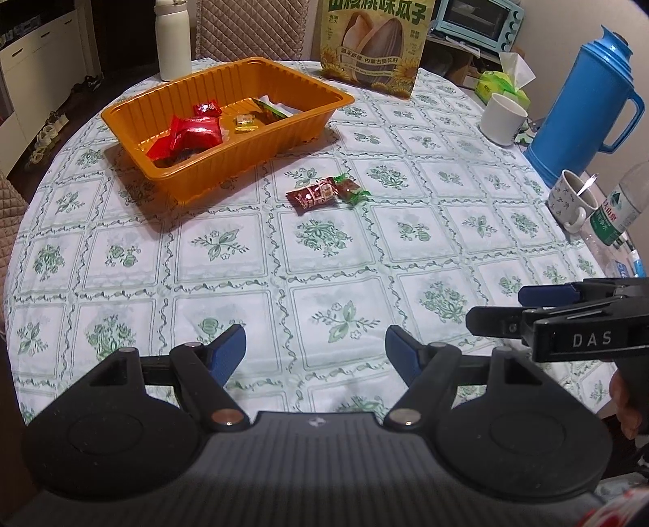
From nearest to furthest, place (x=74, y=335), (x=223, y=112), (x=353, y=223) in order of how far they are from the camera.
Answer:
(x=74, y=335), (x=353, y=223), (x=223, y=112)

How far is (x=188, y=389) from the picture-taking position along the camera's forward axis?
0.070 metres

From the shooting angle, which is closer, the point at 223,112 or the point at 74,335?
the point at 74,335

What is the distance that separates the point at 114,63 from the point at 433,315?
337.9 centimetres

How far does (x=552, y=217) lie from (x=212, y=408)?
0.521 meters

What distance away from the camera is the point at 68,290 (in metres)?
0.217

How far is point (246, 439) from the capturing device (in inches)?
2.09

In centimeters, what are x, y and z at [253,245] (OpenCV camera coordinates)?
(-5.9, -1.0, 27.5)

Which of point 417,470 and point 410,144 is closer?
point 417,470

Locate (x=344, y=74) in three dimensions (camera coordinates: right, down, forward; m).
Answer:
(0.053, -0.352, 0.510)

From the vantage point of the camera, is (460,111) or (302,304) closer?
(302,304)

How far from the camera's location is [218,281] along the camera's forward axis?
24.9 cm

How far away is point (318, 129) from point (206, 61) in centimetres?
44.6

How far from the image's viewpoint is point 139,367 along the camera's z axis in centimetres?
7.5

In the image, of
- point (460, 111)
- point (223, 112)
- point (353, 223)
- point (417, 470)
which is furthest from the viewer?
point (460, 111)

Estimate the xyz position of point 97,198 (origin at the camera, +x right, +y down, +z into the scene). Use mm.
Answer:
(-260, -70, 286)

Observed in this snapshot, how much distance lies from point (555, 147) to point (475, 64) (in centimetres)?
94.6

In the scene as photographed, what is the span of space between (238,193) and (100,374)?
10.40 inches

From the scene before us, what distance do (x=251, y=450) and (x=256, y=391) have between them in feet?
0.547

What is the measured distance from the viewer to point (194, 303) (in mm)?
235

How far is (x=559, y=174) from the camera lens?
0.415m

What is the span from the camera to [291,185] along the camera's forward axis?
0.328 meters

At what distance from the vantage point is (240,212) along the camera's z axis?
0.296 metres
